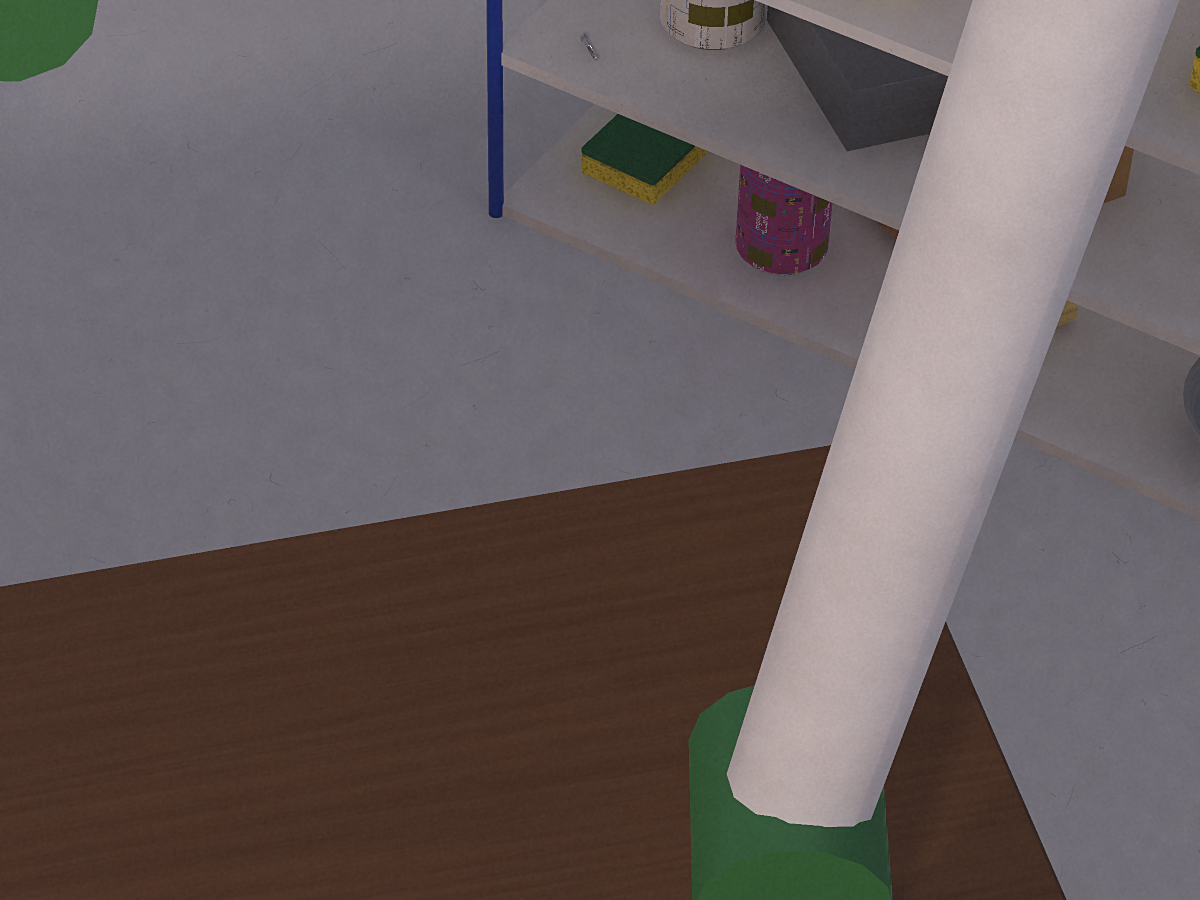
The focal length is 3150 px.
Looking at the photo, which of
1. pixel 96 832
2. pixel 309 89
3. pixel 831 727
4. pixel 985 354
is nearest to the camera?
pixel 985 354

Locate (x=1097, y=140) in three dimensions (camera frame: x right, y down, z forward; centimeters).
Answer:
(11.6, -7.2, 73.1)

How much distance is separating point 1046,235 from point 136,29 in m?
2.045

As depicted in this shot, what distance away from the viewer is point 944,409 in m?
0.792

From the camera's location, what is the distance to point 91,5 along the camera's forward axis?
79.6 cm

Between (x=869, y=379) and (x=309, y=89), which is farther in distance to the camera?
(x=309, y=89)

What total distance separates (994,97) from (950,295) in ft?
0.197

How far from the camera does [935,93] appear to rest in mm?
2340

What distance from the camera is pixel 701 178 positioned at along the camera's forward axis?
2566 mm

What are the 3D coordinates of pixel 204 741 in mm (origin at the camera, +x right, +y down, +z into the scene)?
(-147, 109, 1174)

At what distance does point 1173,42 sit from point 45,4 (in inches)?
59.71

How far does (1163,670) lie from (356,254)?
729 mm

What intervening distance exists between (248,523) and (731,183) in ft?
1.712

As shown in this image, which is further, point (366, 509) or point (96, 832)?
point (366, 509)

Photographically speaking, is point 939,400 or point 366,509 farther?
point 366,509

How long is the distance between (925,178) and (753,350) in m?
1.681

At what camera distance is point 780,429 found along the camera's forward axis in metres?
2.382

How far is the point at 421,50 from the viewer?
2.694m

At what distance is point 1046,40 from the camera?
710 mm

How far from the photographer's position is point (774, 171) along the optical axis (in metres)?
2.343

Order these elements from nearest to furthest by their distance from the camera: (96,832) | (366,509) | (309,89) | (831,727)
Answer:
(831,727) → (96,832) → (366,509) → (309,89)

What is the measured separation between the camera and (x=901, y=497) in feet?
2.674

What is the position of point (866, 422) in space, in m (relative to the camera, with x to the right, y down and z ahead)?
(0.069, -0.007, 0.810)
